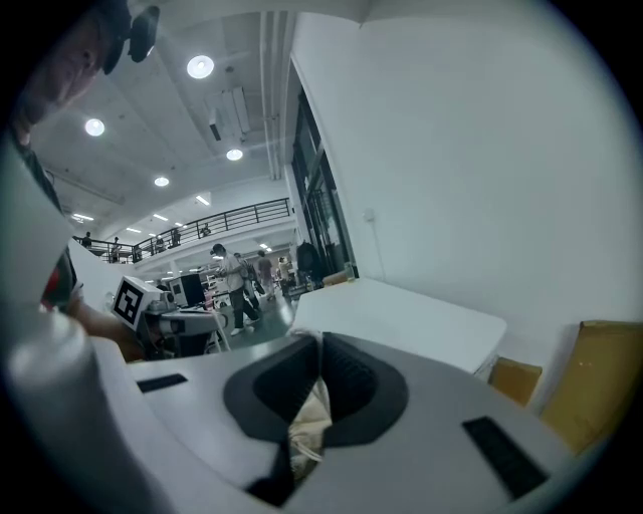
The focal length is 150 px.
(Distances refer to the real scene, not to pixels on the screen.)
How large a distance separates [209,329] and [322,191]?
3334 mm

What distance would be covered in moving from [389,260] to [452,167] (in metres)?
0.678

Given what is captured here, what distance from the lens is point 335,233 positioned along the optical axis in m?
2.904

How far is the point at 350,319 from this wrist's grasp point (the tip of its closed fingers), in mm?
558

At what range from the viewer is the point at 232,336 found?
2457 millimetres

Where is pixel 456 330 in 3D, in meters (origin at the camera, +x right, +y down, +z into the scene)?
(0.369, 0.203, 0.313)

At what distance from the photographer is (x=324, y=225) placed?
132.07 inches

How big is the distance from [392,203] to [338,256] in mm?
2247

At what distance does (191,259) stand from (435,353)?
26.407 feet

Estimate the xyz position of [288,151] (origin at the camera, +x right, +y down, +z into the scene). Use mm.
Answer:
(-1231, -3742, 4536)

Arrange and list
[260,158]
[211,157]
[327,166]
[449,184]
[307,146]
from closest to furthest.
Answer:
[449,184] → [327,166] → [307,146] → [211,157] → [260,158]

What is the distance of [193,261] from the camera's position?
5463mm

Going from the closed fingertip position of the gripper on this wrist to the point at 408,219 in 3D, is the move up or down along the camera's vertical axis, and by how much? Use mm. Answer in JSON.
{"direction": "up", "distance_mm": 263}

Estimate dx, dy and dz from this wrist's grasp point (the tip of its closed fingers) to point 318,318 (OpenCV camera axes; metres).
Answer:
(-0.018, 0.241, 0.591)

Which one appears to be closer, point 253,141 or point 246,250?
point 253,141

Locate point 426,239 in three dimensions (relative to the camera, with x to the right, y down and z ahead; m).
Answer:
(0.502, -0.091, 0.653)

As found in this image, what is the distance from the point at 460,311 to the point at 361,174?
3.457 feet

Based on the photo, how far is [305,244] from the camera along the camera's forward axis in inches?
168.50

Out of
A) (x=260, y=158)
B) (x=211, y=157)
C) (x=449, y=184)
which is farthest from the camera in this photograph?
(x=260, y=158)

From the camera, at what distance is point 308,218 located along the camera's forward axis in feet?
15.882

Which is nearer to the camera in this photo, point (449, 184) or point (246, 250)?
point (449, 184)

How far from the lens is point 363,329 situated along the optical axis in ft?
1.641

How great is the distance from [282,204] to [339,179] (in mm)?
5418

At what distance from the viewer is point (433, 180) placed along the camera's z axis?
1.723 feet

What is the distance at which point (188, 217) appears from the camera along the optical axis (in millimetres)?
5317

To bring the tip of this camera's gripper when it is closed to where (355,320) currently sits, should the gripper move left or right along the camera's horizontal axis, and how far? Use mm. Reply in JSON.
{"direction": "right", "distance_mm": 135}

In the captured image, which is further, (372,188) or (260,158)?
(260,158)
